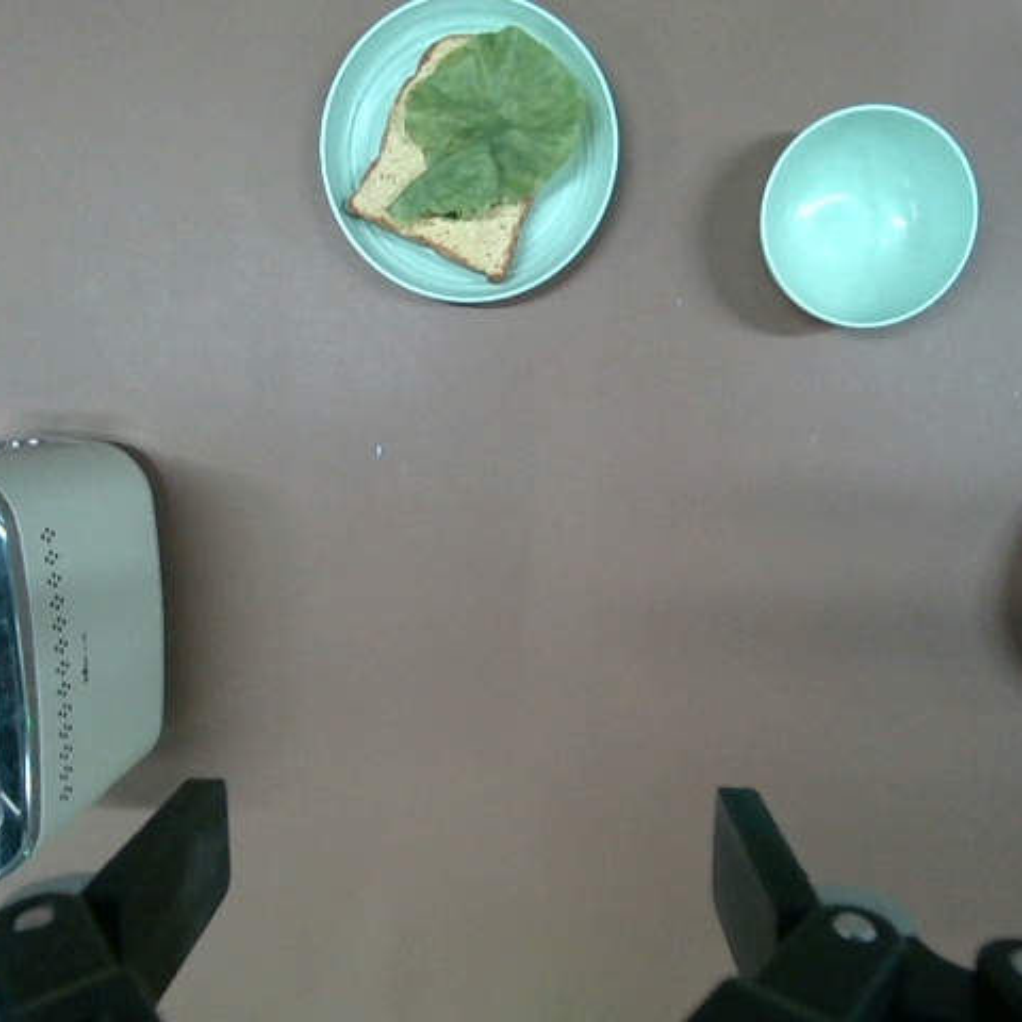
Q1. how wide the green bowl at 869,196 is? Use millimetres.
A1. 136

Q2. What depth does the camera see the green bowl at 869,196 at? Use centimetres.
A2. 54.9

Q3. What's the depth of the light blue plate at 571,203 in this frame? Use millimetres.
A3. 563

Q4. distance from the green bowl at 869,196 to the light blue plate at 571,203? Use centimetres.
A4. 20.0

